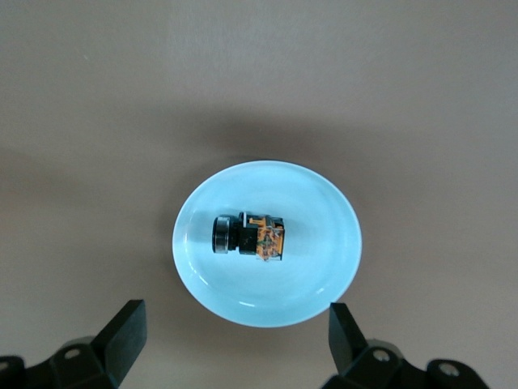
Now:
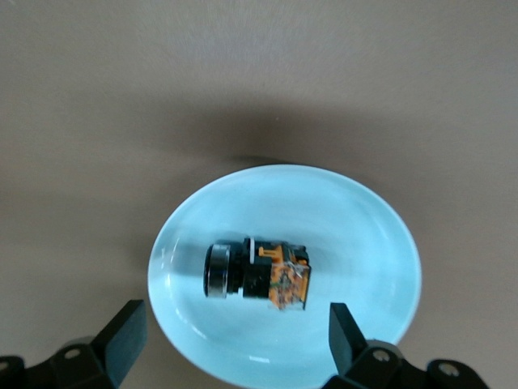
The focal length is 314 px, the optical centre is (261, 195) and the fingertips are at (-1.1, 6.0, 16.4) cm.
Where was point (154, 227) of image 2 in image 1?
[176, 206]
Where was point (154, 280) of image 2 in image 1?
[177, 243]
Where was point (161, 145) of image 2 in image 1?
[182, 147]
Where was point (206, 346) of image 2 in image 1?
[212, 293]
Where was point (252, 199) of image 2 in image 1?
[245, 185]
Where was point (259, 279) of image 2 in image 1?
[249, 238]
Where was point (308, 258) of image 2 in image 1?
[284, 224]
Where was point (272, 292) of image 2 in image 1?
[258, 248]
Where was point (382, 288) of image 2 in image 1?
[336, 249]
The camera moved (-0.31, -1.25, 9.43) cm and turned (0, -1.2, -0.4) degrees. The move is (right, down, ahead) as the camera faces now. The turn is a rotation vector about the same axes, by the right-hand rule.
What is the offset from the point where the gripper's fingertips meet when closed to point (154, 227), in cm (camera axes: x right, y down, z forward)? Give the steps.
In image 1: (176, 206)
Lens distortion: small
With the camera's turn undone = (176, 206) rotated by (0, 1.2, 0.4) degrees = (183, 205)
Shift in x = 183 - 154 = 29 px
Pixels from centre = 183 - 261 = -78 px
Depth = (focal length * move right - pixels from centre * move ahead) / shift = (314 * (-0.31) - (-78) * 9.43) / 29 = (-97.34 - (-735.54)) / 29 = 638.2 / 29 = 22.0 cm
Right of the camera = (x - centre x) * depth / focal length = (154 - 261) * 22.0 / 314 = -7.5 cm
Down from the camera = (y - centre y) * depth / focal length = (227 - 195) * 22.0 / 314 = 2.2 cm
From the fingertips = (right, down, depth) - fingertips = (-7.5, 2.2, 22.0) - (-1.1, 6.0, 16.4) = (-6.4, -3.8, 5.6) cm
Between the fingers? no
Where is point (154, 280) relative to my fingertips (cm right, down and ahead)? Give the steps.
In image 1: (177, 243)
Lens distortion: small
With the camera's turn undone = (177, 243) rotated by (0, 1.2, 0.4) degrees = (184, 242)
Shift in y = 242 - 280 = -38 px
Pixels from centre = 242 - 195 = 47 px
Depth = (focal length * move down - pixels from centre * move ahead) / shift = (314 * (-1.25) - 47 * 9.43) / (-38) = (-392.5 - 443.21) / (-38) = -835.71 / (-38) = 22.0 cm
Right of the camera = (x - centre x) * depth / focal length = (154 - 261) * 22.0 / 314 = -7.5 cm
Down from the camera = (y - centre y) * depth / focal length = (280 - 195) * 22.0 / 314 = 6.0 cm
From the fingertips = (right, down, depth) - fingertips = (-7.5, 6.0, 22.0) - (-1.1, 6.0, 16.4) = (-6.4, 0.0, 5.6) cm
Between the fingers? no
